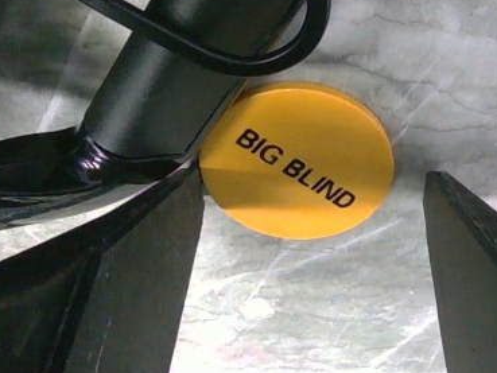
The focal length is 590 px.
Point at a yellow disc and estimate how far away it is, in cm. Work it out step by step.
Pixel: (295, 155)
Edge pixels: (200, 160), (392, 160)
Size in the image = 392 - 200 = 192 px
True size: about 4.7 cm
Depth = focal length * true size / size in the image = 590 * 4.7 / 192 = 14.4 cm
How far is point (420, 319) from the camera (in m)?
0.183
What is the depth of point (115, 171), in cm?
12.0
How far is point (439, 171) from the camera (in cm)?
14.0
